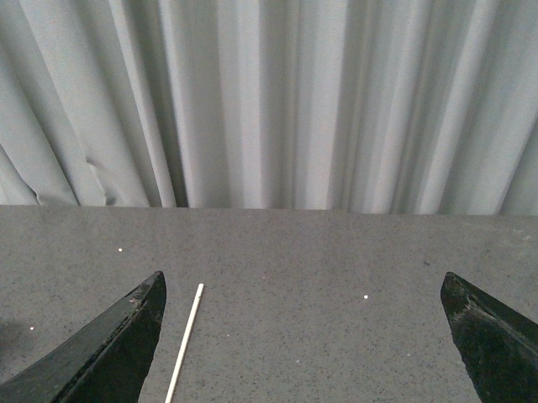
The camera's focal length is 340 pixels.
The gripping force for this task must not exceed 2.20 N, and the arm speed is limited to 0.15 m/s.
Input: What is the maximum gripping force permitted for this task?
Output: 2.20 N
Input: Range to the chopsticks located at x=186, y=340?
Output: 41.3 cm.
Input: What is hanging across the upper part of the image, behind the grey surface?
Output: It is a light grey curtain.
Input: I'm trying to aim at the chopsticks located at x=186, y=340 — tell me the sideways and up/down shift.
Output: Left: 11.2 cm and down: 28.2 cm.
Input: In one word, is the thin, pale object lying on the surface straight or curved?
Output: Straight
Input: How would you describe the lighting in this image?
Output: Soft and fairly even
